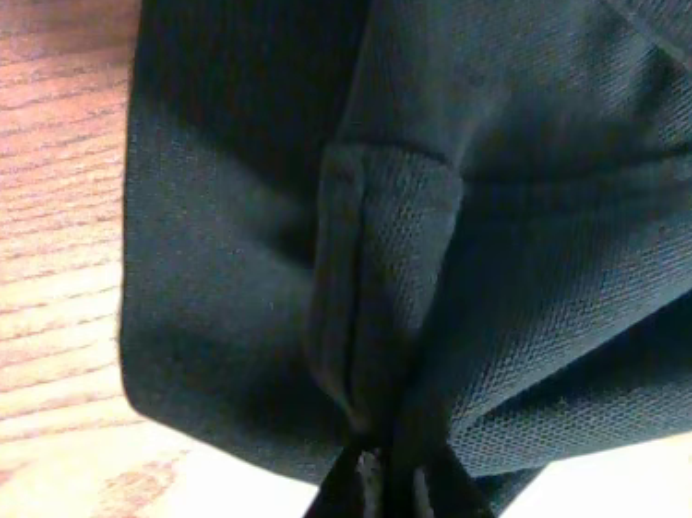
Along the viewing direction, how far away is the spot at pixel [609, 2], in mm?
132 mm
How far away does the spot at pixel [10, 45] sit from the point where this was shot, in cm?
12.7 cm
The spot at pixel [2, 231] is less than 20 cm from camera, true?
yes
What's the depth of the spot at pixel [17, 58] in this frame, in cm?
12.8 cm
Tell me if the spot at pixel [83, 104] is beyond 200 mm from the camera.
no
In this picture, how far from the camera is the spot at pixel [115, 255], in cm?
14.9 cm
